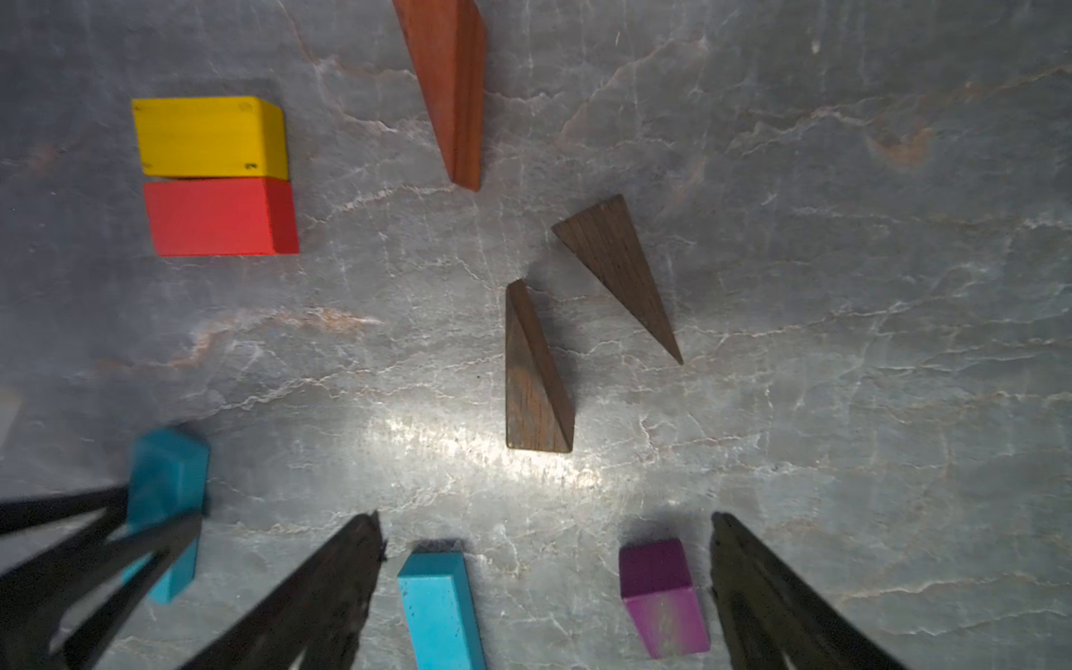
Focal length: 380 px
Report the longest visible dimension of the red block at x=210, y=217. I need it in centimetres.
Answer:
6.1
